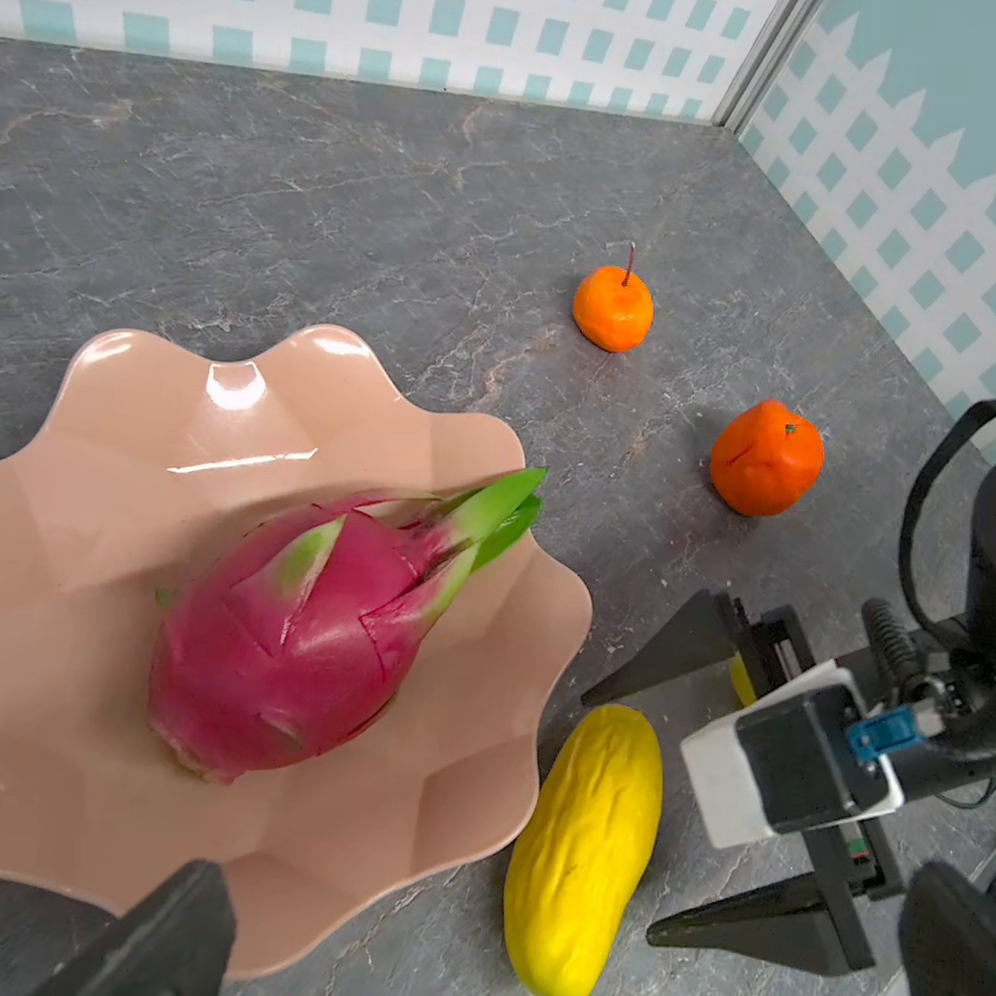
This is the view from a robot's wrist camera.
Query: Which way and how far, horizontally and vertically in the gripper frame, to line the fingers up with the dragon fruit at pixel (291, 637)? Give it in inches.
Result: The gripper should go 3.6 inches left and 2.1 inches down.
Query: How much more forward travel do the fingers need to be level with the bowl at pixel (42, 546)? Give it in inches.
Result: Estimated 6.8 inches.
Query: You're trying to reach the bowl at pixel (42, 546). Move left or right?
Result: left
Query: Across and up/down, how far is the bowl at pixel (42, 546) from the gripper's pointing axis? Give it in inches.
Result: Aligning the claw with the bowl at pixel (42, 546) in the gripper frame takes 7.9 inches left and 1.6 inches down.
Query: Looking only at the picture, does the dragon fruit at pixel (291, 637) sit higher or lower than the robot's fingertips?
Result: The dragon fruit at pixel (291, 637) is higher in the picture.
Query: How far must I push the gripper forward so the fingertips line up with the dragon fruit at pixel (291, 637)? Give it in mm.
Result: That'd be 135 millimeters.
